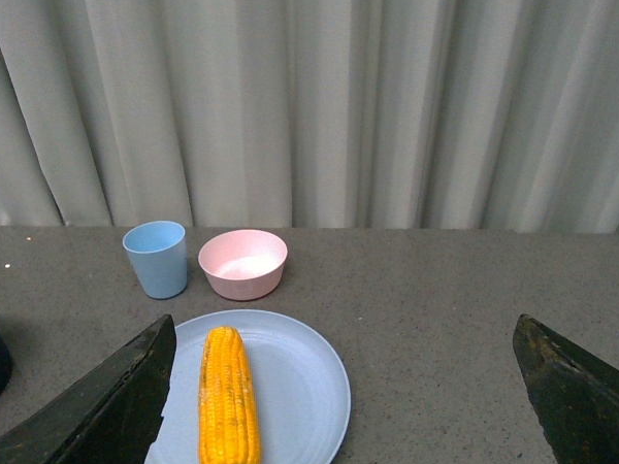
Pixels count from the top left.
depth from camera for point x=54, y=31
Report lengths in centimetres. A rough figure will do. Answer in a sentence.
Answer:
Along the camera's viewing axis, point x=54, y=31 is 55 centimetres out.
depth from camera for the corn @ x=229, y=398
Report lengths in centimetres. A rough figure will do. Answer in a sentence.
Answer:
Along the camera's viewing axis, the corn @ x=229, y=398 is 35 centimetres out.
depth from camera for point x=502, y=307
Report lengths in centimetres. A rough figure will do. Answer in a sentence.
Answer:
Along the camera's viewing axis, point x=502, y=307 is 53 centimetres out.
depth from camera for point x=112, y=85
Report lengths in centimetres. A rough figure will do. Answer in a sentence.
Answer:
Along the camera's viewing axis, point x=112, y=85 is 57 centimetres out.
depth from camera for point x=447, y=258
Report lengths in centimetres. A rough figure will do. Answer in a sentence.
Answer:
Along the camera's viewing axis, point x=447, y=258 is 63 centimetres out.
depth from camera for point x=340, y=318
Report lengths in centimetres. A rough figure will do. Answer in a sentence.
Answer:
Along the camera's viewing axis, point x=340, y=318 is 51 centimetres out.
